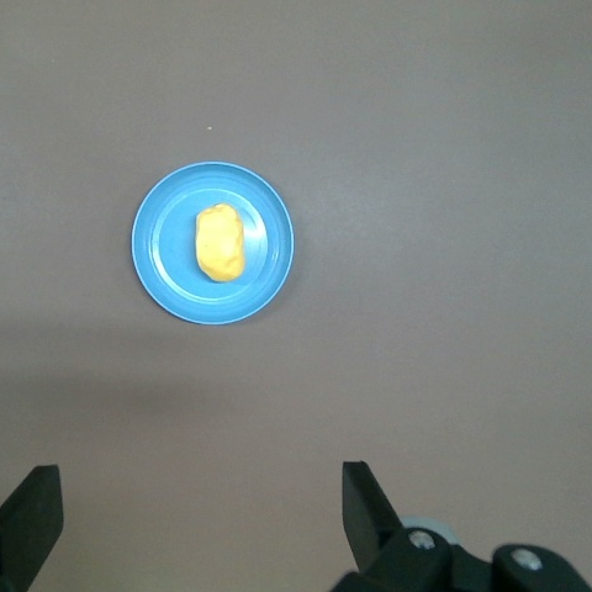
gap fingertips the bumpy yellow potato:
41.3 centimeters
